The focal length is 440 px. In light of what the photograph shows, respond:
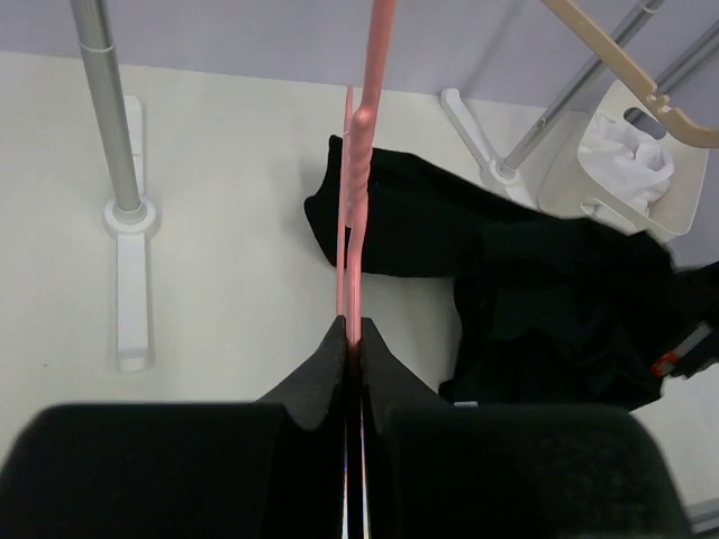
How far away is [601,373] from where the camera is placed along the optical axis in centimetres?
35.3

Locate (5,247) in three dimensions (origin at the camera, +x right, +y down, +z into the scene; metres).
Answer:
(-0.390, -0.028, 0.474)

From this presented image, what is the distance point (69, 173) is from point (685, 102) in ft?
3.366

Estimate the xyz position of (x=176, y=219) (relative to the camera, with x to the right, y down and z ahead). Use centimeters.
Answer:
(-23.0, -6.8, 54.5)

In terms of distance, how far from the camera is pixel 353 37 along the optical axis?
64.7 centimetres

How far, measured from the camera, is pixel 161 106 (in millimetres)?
612

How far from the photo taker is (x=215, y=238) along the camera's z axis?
54.8 cm

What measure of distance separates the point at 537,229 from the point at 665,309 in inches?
4.09

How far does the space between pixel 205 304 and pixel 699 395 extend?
2.369 feet

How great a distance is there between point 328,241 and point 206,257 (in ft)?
0.494

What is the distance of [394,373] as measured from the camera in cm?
9.8

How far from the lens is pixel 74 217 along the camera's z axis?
1.669 ft

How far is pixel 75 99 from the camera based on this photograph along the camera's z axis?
1.897ft

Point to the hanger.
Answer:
(355, 202)

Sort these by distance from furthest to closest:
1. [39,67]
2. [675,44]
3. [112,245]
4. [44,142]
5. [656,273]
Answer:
1. [675,44]
2. [39,67]
3. [44,142]
4. [112,245]
5. [656,273]

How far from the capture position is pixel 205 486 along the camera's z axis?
0.122ft

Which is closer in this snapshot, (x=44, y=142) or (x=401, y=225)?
(x=401, y=225)

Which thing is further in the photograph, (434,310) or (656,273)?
(434,310)
